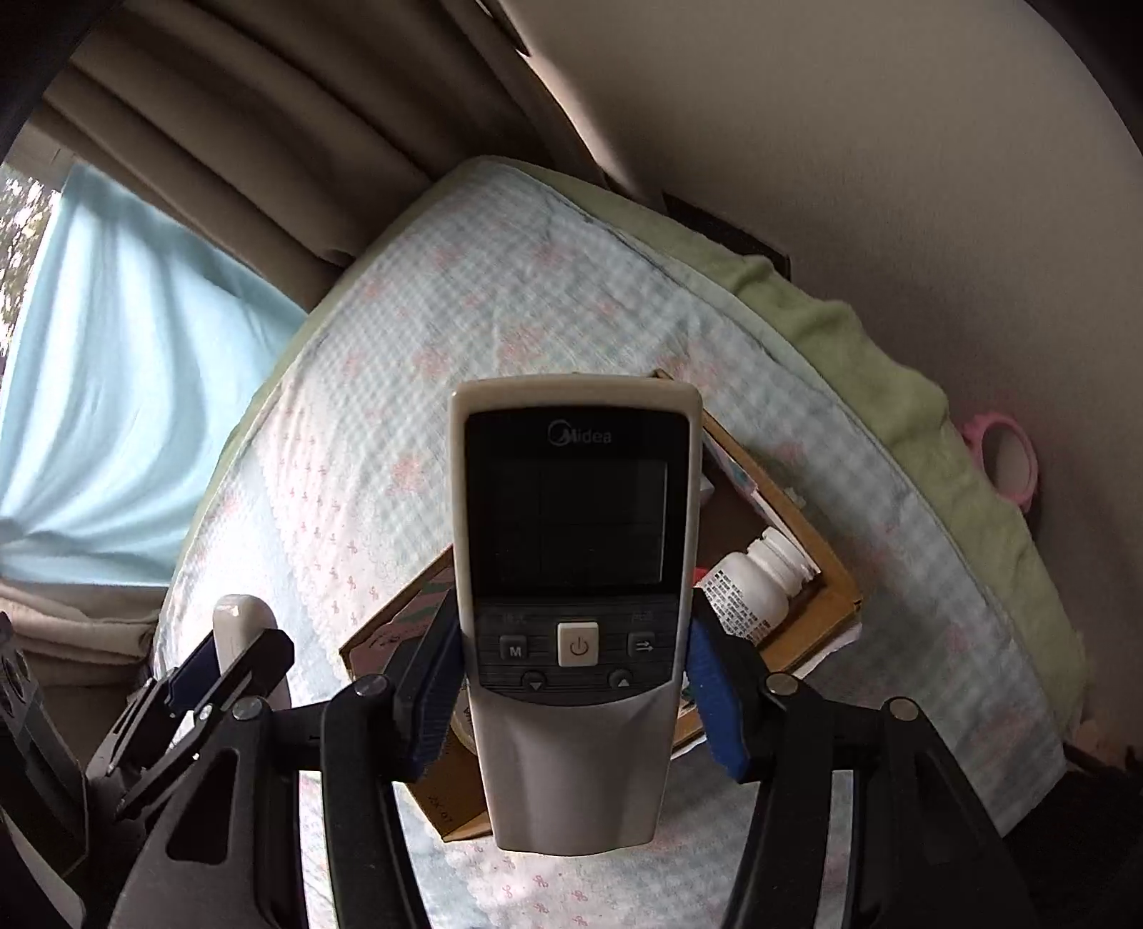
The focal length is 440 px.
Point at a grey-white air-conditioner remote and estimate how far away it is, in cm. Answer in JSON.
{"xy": [573, 472], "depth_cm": 9.5}
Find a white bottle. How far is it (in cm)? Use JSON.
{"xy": [748, 588], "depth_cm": 20.2}
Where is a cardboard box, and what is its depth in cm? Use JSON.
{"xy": [454, 782], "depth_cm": 27.9}
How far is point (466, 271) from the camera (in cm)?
45.3
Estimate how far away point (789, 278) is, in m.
0.512
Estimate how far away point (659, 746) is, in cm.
10.2
